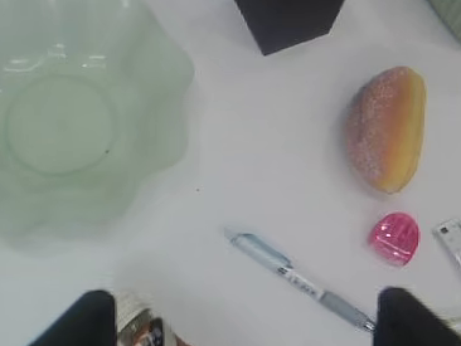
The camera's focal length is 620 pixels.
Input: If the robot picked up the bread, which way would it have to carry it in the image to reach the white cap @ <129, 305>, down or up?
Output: Down.
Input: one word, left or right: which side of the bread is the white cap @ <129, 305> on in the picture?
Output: Left.
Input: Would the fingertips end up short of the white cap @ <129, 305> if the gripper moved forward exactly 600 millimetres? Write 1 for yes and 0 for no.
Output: 0
